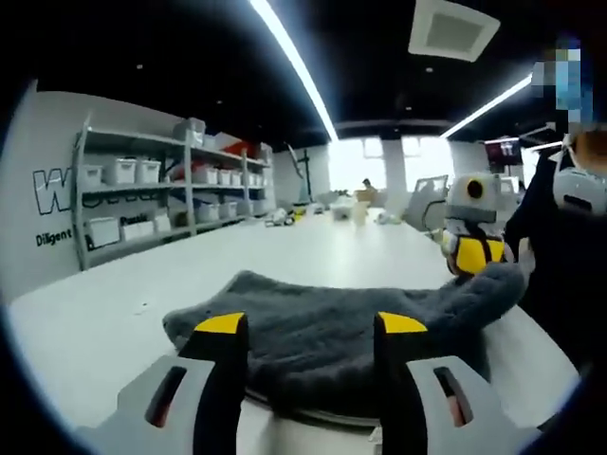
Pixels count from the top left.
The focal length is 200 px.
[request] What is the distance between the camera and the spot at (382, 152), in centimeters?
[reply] The camera is 537.5 cm from the spot at (382, 152).
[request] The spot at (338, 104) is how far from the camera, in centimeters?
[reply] Estimated at 359.9 cm.
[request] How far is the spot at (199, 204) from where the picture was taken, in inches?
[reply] Roughly 127.3 in from the viewpoint.
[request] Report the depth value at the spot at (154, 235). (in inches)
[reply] About 73.0 in.
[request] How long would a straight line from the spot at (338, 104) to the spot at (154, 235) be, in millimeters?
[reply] About 3985 mm apart.
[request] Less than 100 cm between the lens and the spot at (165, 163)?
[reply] no
